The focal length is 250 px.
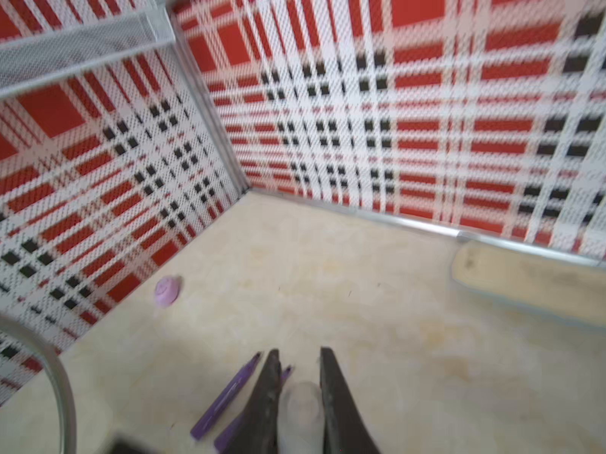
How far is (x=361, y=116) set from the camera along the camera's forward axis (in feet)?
1.548

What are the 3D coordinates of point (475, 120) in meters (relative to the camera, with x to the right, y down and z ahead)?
(0.256, -0.148, 0.377)

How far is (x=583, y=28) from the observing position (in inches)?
10.53

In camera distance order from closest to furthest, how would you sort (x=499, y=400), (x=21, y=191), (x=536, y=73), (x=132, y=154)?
(x=499, y=400)
(x=536, y=73)
(x=21, y=191)
(x=132, y=154)

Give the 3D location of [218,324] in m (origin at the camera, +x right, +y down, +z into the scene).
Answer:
(-0.148, 0.158, 0.446)

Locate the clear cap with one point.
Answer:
(301, 409)

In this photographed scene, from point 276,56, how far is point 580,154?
497mm

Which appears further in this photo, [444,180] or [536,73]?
[444,180]

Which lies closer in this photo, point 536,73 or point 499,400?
point 499,400

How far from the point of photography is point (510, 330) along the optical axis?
327 millimetres

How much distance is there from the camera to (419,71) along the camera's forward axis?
1.233ft

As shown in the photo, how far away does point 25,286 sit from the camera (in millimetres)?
477

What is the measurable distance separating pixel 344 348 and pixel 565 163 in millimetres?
390

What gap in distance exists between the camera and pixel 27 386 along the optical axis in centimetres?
45.1

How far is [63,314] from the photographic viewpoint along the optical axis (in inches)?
20.91

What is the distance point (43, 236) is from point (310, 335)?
0.535m

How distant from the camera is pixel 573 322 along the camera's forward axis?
0.301 meters

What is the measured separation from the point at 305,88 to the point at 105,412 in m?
0.606
